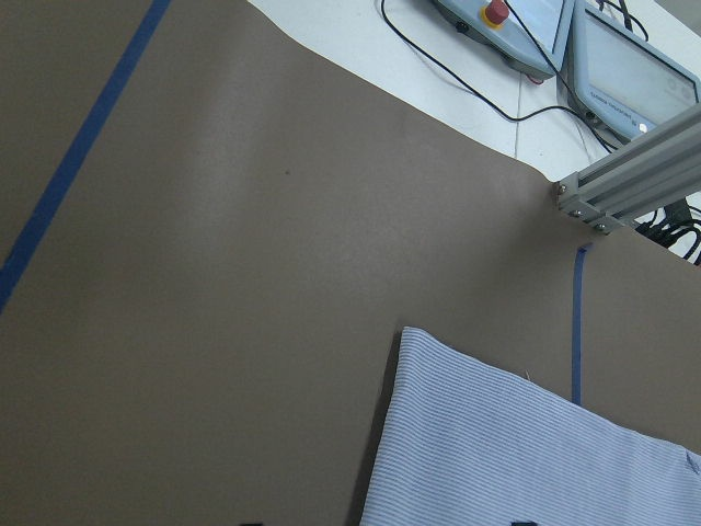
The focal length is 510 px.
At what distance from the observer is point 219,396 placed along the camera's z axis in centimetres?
28.7

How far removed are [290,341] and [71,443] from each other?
12.7 centimetres

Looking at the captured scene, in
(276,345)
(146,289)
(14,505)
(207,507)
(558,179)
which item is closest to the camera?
(14,505)

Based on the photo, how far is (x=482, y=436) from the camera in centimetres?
35.7

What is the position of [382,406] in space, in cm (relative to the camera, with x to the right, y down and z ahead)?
(2.1, 9.1, 33.2)

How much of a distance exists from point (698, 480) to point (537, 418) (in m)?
0.182

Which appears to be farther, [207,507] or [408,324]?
[408,324]

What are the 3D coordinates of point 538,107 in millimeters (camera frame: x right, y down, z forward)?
(257, -217, 700)

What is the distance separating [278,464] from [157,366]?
8.8cm

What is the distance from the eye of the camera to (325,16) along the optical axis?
572 millimetres

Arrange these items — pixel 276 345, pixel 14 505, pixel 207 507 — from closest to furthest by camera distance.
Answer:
pixel 14 505, pixel 207 507, pixel 276 345

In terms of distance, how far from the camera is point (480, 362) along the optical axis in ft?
1.239

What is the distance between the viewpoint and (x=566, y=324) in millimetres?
434

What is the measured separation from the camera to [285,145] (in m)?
0.364

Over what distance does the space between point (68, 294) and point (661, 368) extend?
49.0 cm

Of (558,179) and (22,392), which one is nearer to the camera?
(22,392)

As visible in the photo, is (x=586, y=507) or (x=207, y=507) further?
(x=586, y=507)

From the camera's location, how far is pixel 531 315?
41.9 cm

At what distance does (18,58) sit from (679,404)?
584 millimetres

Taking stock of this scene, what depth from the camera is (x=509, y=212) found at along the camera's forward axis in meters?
0.448

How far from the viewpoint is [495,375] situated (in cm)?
38.0

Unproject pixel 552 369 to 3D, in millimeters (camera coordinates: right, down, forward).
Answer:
(162, 84, 410)

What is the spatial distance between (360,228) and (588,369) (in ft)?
0.761
